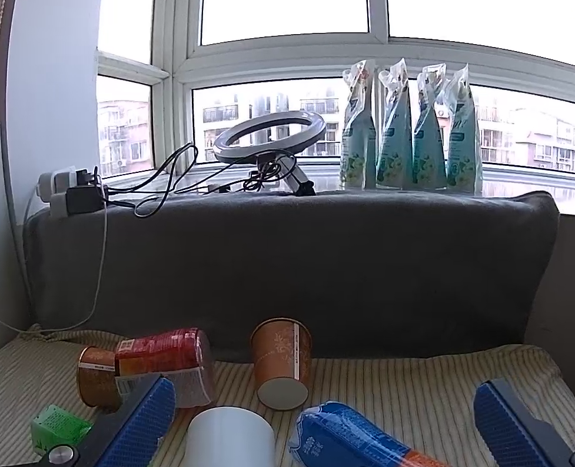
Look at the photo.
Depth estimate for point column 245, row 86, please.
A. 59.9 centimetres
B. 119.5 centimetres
B
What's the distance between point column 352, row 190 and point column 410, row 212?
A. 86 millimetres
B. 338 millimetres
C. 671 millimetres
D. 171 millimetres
A
